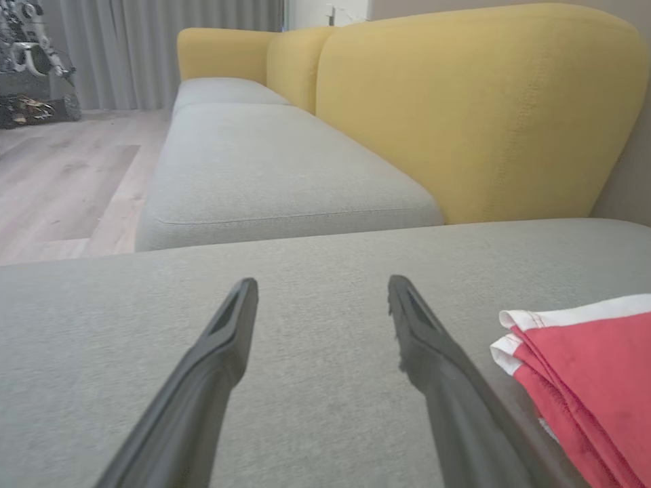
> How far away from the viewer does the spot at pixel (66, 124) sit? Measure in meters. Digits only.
2.457
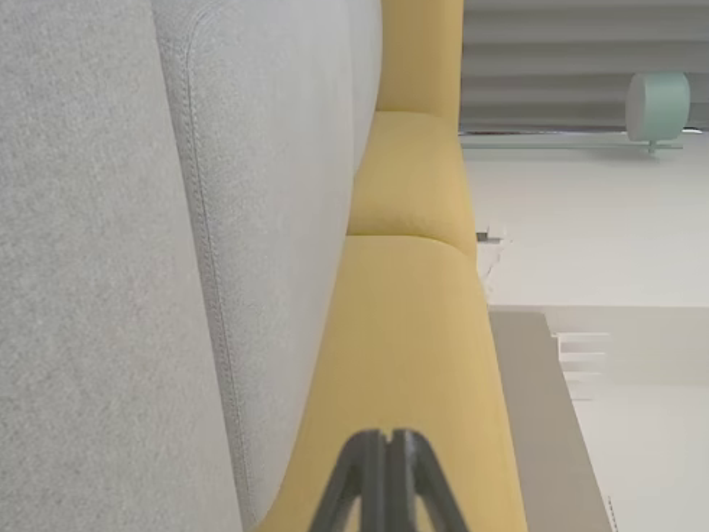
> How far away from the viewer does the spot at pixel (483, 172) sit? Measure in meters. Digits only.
3.213
